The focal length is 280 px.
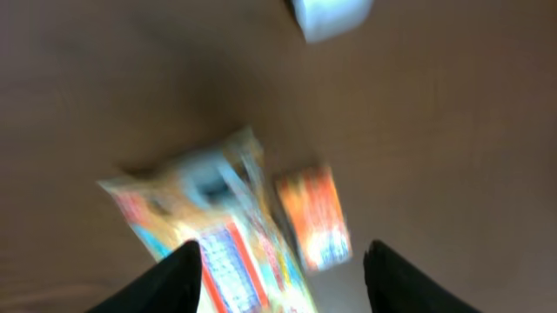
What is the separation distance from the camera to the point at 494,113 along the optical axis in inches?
12.67

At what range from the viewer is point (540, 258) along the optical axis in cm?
30.0

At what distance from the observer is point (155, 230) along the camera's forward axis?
25.9cm

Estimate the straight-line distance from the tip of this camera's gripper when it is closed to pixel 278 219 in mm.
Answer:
182

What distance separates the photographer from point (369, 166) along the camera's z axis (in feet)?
0.96

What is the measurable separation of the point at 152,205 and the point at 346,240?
189 mm

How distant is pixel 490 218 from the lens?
301 millimetres

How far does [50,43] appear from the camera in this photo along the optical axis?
276 mm

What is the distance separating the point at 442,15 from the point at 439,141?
157mm

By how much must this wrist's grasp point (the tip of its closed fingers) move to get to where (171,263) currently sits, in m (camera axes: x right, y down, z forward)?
(-0.029, -0.004, -0.017)

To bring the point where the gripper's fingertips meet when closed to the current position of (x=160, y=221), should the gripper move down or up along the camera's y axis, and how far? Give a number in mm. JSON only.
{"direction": "down", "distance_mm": 26}

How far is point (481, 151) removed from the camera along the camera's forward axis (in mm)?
312

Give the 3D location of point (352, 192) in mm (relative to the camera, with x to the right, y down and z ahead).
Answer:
(73, 36, 287)

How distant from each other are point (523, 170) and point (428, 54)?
16.9cm

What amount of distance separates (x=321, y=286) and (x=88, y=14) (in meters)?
0.36

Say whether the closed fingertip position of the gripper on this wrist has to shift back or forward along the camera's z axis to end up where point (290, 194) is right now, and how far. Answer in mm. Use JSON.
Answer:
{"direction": "forward", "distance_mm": 170}

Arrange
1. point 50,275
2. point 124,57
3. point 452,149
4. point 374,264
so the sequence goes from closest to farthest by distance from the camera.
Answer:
point 374,264 < point 50,275 < point 124,57 < point 452,149

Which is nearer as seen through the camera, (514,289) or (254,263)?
(254,263)

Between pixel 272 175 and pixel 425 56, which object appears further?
pixel 425 56

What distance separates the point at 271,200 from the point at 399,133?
155 millimetres

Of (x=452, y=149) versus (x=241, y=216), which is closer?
(x=241, y=216)

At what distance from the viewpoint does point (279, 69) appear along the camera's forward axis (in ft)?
0.98

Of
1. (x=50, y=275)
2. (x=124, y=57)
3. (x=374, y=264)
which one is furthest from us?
(x=124, y=57)

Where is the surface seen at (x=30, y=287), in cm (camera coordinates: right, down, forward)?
(-21.7, 11.3, 24.2)

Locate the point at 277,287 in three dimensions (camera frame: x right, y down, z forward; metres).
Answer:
(-0.003, 0.123, 0.265)

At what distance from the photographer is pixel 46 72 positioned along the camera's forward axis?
27.2cm

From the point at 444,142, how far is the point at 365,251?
0.15 metres
